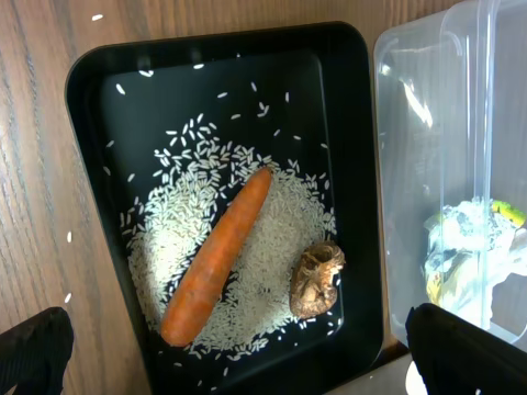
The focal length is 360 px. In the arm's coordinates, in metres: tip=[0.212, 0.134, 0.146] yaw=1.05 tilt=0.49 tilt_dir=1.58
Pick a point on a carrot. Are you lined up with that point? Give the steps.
Carrot: at (198, 294)
Where the gripper would land: (139, 204)
Error right in the picture ~ 0.030 m
Error up in the picture ~ -0.058 m
Picture right, in the arm's axes = (cos(yaw), sin(yaw)) = (cos(1.05), sin(1.05)) = (0.498, 0.867)
Picture up, in the arm's axes = (-sin(yaw), cos(yaw)) = (-0.867, 0.498)
Move = error right * picture right + error up * picture up = 0.030 * (0.498, 0.867) + (-0.058) * (-0.867, 0.498) = (0.065, -0.003) m
Goal = tip + move = (0.212, 0.134) + (0.065, -0.003) = (0.277, 0.131) m
Length of the move = sqrt(0.065**2 + (-0.003)**2) = 0.065 m
Lined up (within 0.02 m)? 0.065 >= 0.02, so no
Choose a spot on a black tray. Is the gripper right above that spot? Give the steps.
Black tray: at (305, 60)
Where the gripper would land: (139, 204)
Error right in the picture ~ 0.121 m
Error up in the picture ~ 0.096 m
Picture right, in the arm's axes = (cos(yaw), sin(yaw)) = (cos(1.05), sin(1.05)) = (0.498, 0.867)
Picture up, in the arm's axes = (-sin(yaw), cos(yaw)) = (-0.867, 0.498)
Move = error right * picture right + error up * picture up = 0.121 * (0.498, 0.867) + 0.096 * (-0.867, 0.498) = (-0.023, 0.153) m
Goal = tip + move = (0.212, 0.134) + (-0.023, 0.153) = (0.189, 0.287) m
Length of the move = sqrt((-0.023)**2 + 0.153**2) = 0.155 m
Lined up (within 0.02 m)? 0.155 >= 0.02, so no
